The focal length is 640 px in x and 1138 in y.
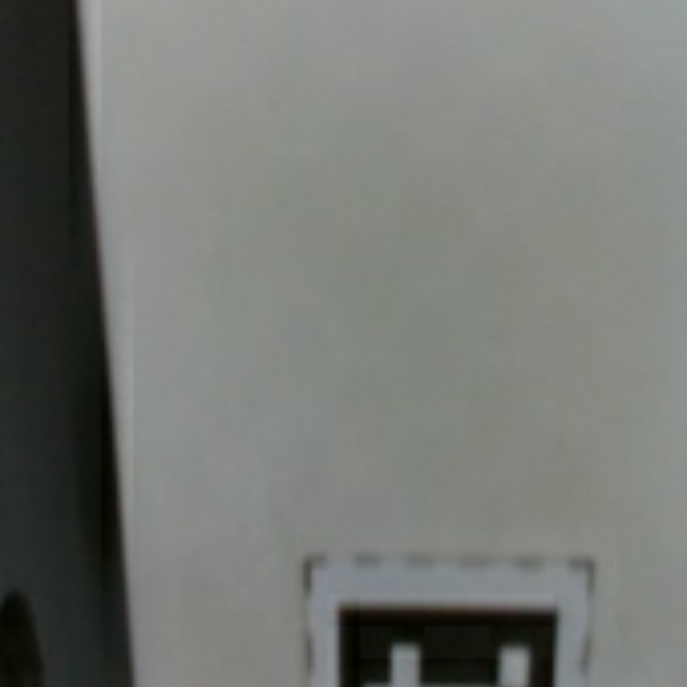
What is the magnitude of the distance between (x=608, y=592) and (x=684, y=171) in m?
0.02

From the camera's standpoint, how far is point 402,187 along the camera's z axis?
0.05 m

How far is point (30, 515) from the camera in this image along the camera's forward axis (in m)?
0.09

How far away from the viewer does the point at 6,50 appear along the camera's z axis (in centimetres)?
8.1

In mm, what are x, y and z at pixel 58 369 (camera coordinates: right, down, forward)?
(-40, 2, 88)

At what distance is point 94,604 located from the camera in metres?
0.10

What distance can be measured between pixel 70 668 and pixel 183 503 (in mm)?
53

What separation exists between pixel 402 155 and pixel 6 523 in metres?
0.07

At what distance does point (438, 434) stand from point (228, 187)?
0.069 ft

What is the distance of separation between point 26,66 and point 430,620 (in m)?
0.06

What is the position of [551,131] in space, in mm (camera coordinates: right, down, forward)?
(16, -9, 50)

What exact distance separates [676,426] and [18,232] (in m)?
0.08

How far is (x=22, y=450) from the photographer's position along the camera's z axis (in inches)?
3.58

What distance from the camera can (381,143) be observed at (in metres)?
0.05

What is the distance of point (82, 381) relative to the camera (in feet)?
0.29

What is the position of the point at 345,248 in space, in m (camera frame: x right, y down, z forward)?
(0.000, -0.004, 0.052)

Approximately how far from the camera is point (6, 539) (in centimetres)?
9.3

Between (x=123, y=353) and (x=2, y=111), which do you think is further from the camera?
(x=2, y=111)

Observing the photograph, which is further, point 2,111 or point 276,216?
point 2,111

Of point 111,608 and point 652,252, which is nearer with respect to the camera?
point 652,252

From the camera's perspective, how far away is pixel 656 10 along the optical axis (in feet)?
0.16
